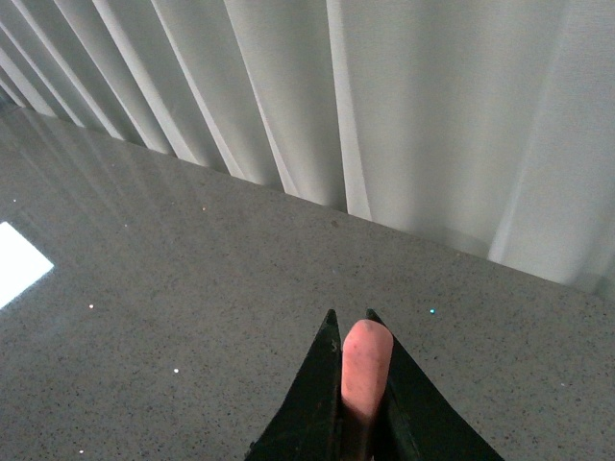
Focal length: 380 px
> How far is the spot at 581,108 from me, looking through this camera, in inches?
10.9 in
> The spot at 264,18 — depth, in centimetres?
41.2 cm
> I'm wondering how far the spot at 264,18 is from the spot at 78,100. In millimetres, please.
647 mm
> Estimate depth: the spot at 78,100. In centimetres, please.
85.1 cm
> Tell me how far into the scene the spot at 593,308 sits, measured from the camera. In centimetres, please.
38.6 cm
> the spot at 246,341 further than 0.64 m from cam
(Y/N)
N
